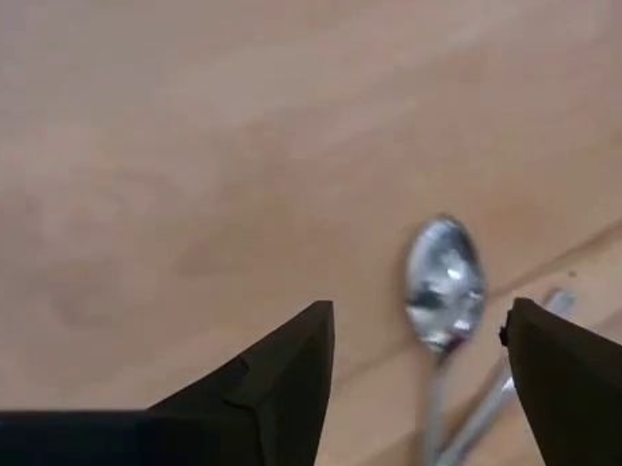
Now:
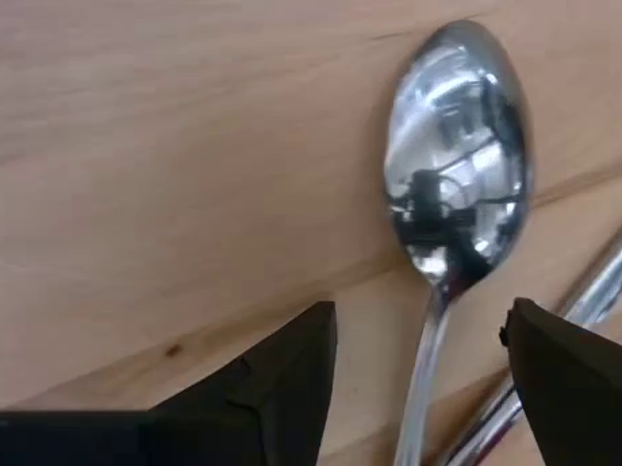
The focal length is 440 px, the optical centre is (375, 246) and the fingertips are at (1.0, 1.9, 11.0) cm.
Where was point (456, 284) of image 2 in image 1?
[447, 348]
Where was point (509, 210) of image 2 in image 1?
[474, 299]
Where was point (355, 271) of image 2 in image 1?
[384, 353]
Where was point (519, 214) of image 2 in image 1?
[481, 302]
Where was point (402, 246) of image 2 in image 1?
[413, 329]
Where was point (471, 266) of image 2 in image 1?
[455, 337]
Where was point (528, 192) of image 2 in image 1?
[483, 290]
